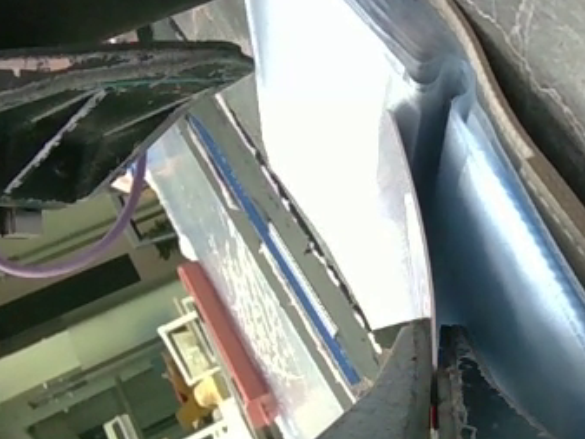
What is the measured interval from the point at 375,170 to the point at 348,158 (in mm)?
13

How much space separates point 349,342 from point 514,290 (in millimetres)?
204

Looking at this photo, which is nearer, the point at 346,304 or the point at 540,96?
the point at 540,96

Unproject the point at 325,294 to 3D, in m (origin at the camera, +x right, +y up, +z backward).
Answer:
(0.015, -0.031, -0.316)

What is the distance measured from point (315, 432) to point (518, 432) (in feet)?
1.574

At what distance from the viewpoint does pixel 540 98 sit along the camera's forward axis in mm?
108

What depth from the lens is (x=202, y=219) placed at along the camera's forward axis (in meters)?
0.622

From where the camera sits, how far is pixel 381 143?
14.0 centimetres

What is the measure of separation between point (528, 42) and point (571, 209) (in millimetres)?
25

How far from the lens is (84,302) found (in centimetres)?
605.0

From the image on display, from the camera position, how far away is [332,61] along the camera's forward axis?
14.4 centimetres

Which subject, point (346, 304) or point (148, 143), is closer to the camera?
point (148, 143)

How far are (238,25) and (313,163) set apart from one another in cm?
9.6

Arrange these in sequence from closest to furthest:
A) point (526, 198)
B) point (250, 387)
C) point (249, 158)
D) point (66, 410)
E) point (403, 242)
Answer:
point (526, 198), point (403, 242), point (249, 158), point (250, 387), point (66, 410)

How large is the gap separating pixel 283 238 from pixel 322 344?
2.10 inches

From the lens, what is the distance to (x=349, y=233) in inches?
7.29

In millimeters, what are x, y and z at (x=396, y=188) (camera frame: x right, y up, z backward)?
(20, 6, -140)

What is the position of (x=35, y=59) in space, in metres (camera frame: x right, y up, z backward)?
(-0.057, 0.036, -0.189)

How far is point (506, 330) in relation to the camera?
118mm

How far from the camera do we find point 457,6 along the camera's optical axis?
0.392ft

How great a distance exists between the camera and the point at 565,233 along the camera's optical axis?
102 mm

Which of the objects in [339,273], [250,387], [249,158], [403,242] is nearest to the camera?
[403,242]
